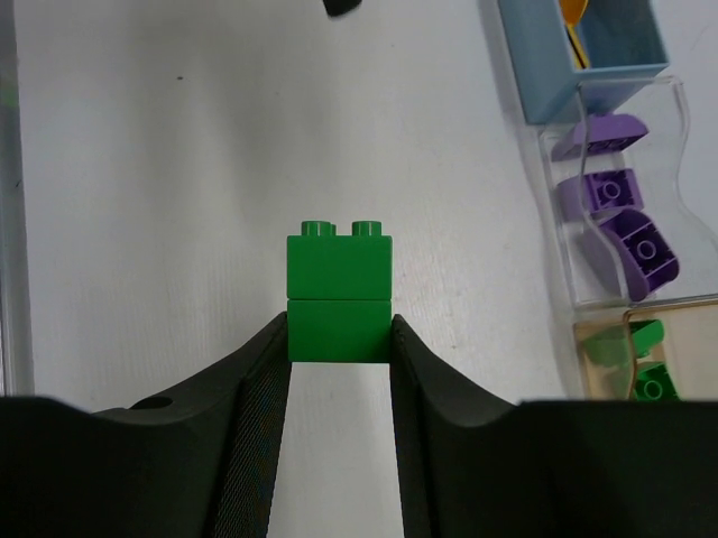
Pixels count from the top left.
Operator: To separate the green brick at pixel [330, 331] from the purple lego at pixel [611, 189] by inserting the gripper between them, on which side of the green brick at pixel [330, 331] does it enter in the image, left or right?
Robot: right
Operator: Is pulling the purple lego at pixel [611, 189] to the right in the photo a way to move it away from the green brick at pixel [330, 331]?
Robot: yes
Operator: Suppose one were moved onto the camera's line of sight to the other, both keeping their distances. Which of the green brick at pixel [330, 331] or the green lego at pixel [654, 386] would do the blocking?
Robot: the green brick
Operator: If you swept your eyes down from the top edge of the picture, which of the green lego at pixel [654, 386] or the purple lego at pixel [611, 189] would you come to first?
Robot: the purple lego
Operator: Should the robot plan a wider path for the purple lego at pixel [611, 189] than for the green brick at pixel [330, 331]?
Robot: yes
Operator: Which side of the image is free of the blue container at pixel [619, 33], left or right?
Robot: left
